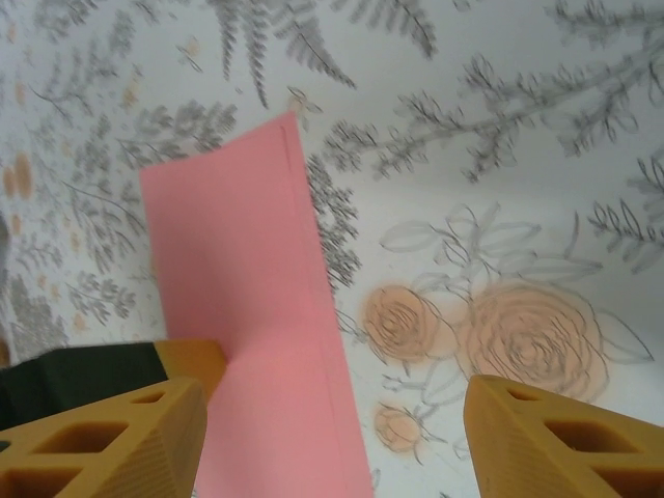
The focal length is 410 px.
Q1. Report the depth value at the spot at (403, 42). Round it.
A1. 13 cm.

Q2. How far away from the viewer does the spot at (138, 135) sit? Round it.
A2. 23 cm.

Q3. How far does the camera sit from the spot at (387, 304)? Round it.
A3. 14 cm.

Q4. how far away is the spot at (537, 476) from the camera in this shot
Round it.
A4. 6 cm.

